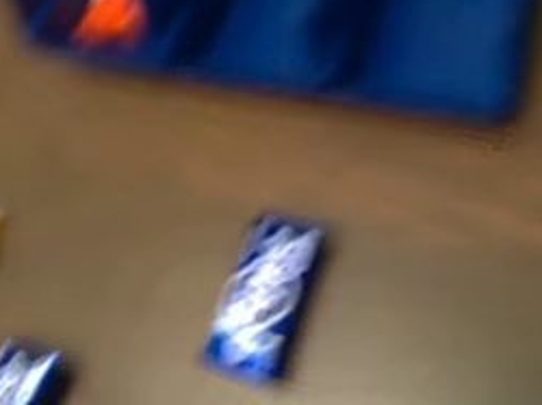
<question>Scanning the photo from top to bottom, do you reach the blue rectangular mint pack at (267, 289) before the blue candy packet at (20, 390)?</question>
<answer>yes</answer>
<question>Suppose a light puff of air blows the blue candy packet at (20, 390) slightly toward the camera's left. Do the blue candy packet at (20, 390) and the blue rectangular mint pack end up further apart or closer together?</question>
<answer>further apart</answer>
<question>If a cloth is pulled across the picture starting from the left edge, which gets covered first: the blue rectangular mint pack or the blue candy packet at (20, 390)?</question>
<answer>the blue candy packet</answer>
